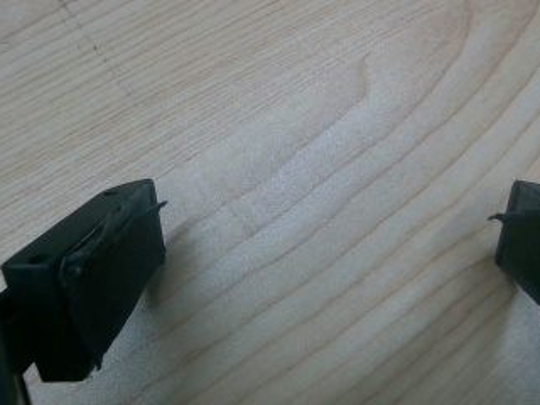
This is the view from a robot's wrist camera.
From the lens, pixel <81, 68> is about 12cm away.
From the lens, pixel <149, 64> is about 12cm away.
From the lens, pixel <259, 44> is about 12cm away.
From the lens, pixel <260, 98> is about 12cm away.
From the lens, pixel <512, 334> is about 8cm away.
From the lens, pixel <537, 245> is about 7cm away.
